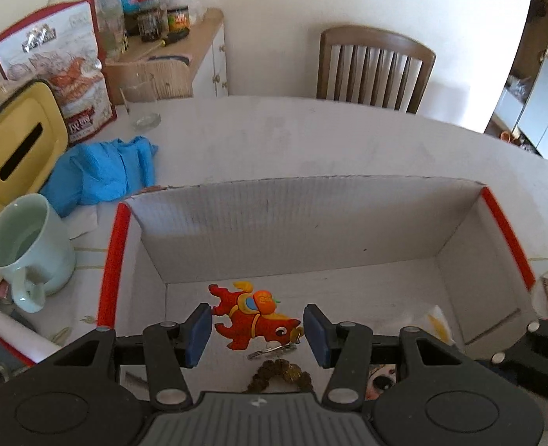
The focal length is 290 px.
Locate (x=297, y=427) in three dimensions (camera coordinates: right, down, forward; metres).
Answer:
(0.005, 0.039, 0.047)

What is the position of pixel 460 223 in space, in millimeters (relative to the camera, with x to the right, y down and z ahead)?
(175, -2, 235)

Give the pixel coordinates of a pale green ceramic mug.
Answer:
[26, 249]

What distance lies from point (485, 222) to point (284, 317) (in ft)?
0.616

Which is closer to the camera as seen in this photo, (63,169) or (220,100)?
(63,169)

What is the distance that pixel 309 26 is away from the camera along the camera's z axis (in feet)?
2.930

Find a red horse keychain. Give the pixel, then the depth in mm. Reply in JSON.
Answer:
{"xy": [255, 320], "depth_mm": 147}

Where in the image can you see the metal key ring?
[273, 349]

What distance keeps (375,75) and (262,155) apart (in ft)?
2.908

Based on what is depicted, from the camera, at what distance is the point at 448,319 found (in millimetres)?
238

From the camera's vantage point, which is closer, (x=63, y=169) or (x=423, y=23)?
(x=63, y=169)

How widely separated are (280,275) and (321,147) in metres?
0.203

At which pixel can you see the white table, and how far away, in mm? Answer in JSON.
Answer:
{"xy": [300, 143], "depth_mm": 392}

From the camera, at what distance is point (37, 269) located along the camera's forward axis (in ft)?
0.622

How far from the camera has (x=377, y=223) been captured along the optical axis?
225 millimetres

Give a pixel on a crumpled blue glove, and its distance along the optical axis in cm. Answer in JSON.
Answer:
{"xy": [104, 175], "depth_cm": 29.3}

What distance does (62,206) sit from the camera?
0.277 meters

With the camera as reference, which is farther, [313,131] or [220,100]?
[220,100]

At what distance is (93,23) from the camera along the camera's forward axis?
0.283 metres

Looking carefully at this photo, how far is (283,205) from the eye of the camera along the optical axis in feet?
0.652

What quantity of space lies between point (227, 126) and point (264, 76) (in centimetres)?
77.4

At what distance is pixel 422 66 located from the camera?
89.5 cm
